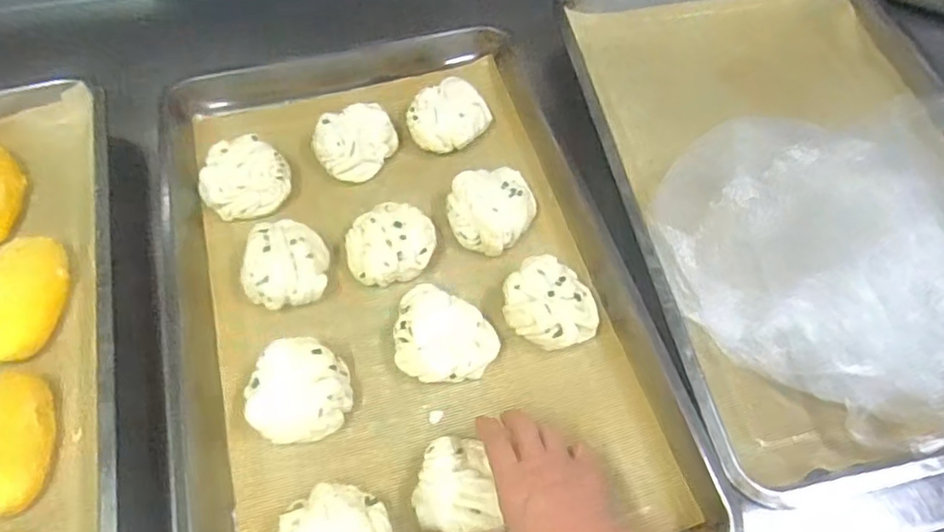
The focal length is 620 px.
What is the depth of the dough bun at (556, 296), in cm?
55.8
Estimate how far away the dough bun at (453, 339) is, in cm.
54.7
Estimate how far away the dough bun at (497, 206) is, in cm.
60.6
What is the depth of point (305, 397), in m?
0.497
